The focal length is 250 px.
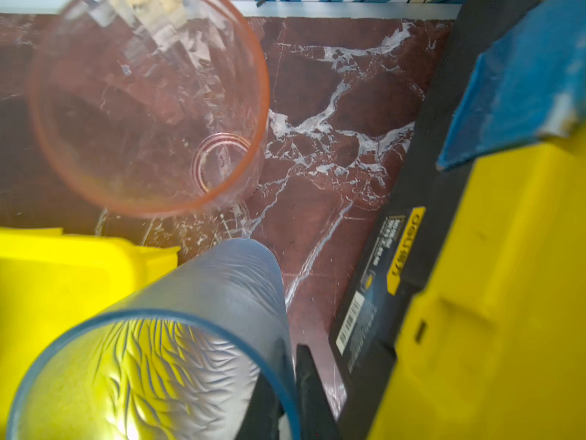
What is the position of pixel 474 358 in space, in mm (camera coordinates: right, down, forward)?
(56, 40, 79)

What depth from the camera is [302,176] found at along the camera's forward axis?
0.755 feet

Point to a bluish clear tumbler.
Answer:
(178,342)

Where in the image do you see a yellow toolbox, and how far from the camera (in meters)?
(511, 304), 0.076 meters

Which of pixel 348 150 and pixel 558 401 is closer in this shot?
pixel 558 401

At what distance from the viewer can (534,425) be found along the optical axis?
2.55 inches

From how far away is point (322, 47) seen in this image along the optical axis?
232 millimetres

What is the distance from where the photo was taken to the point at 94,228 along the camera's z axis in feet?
0.712

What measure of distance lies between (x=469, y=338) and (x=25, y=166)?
335 mm

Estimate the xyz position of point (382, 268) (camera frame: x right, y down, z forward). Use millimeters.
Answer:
(62, 32, 175)

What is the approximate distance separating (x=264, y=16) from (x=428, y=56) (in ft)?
0.529

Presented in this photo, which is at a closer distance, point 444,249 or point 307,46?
point 444,249

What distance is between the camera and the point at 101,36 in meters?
0.095

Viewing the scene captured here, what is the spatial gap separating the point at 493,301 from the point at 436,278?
0.021 m

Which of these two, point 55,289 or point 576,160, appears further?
point 55,289

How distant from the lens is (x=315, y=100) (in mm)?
232

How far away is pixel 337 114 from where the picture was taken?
233mm

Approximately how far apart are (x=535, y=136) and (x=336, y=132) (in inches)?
6.41

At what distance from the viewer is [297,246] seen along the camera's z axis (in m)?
0.229
